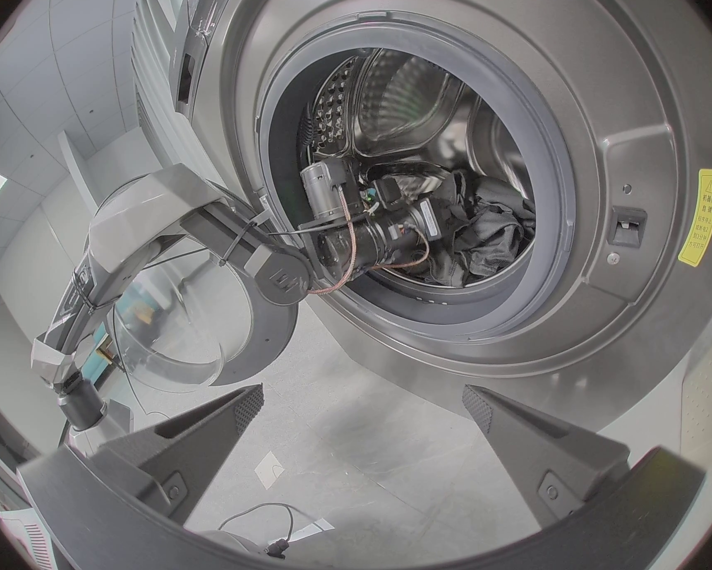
the spot at column 252, row 328 vs the spot at column 504, row 304 nearer camera ... the spot at column 504, row 304
the spot at column 413, row 420 depth (from camera) ... 17.8 inches
the spot at column 340, row 390 distance from lens ... 23.8 inches
extra depth of the spot at column 530, row 388 over the spot at column 168, row 186 ... 2.2 inches
spatial distance the spot at column 340, row 390 to the spot at column 504, row 304 ... 22.2 inches
distance the spot at column 252, row 328 to the spot at column 168, row 186 ... 11.2 inches
camera range to the spot at column 205, row 153 ... 11.9 inches
d(the spot at column 413, row 420, the spot at column 205, row 153) ... 28.0 inches
